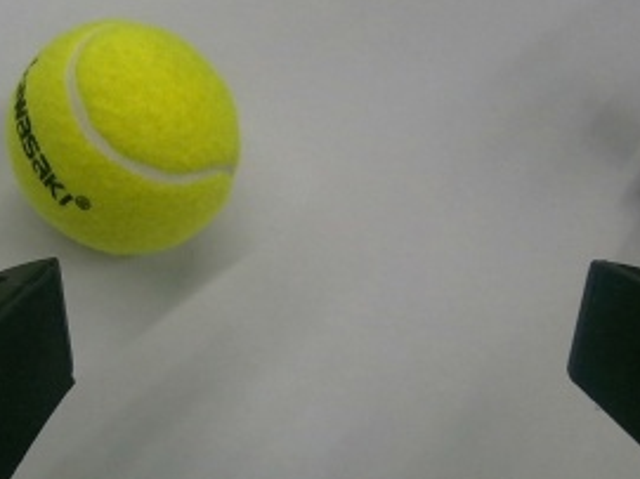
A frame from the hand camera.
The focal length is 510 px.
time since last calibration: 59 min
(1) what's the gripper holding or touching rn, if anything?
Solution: The gripper isn't holding or touching anything.
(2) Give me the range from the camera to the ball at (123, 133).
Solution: Roughly 12.5cm.
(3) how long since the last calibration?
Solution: 59 min
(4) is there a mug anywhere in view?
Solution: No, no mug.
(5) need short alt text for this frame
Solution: Tennis ball near open gripper jaws
